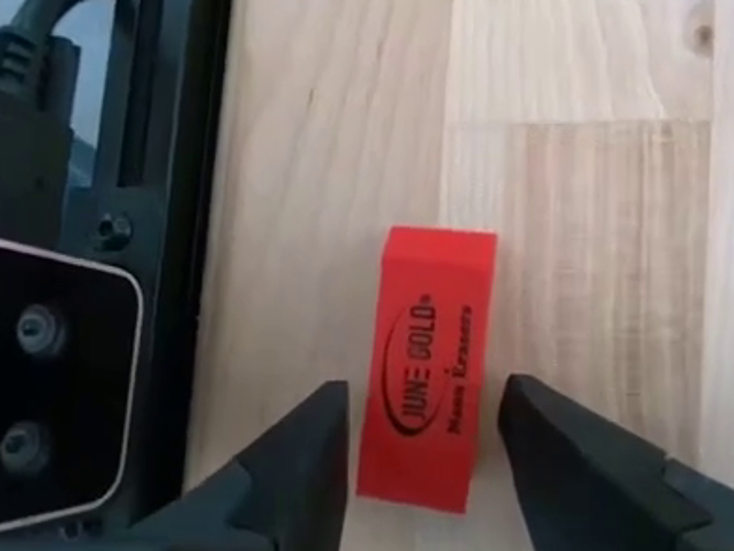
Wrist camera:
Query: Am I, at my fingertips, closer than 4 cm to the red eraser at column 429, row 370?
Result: Yep
